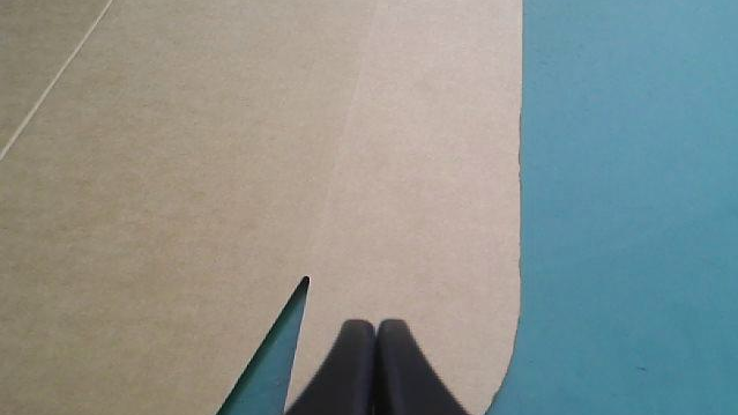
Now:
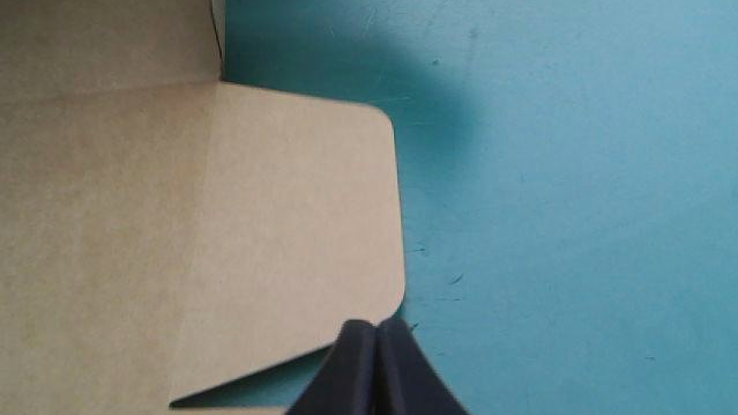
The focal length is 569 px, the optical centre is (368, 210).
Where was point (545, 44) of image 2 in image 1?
[549, 52]
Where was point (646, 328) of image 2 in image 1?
[638, 339]
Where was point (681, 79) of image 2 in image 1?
[681, 93]
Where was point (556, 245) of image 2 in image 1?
[552, 253]
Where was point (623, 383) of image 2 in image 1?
[613, 391]
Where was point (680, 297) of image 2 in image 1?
[672, 309]
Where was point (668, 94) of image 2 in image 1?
[667, 107]
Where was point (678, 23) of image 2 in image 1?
[680, 37]
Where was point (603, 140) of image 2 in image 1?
[602, 150]
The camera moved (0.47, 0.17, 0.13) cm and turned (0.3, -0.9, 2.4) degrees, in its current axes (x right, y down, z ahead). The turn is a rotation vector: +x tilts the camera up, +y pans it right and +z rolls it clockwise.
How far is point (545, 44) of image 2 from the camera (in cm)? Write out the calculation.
In image 1: (549, 52)
Lens distortion: small
With the camera's turn undone = (549, 52) rotated by (-0.3, 0.9, -2.4) degrees = (552, 47)
Disparity in x = 552 − 545 = 7 px, too small to triangulate
Depth ≈ 36.3 cm
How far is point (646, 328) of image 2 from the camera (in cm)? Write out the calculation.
In image 1: (638, 339)
Lens distortion: small
With the camera's turn undone = (638, 339) rotated by (-0.3, 0.9, -2.4) degrees = (655, 331)
Disparity in x = 655 − 646 = 9 px, too small to triangulate
Depth ≈ 25.3 cm
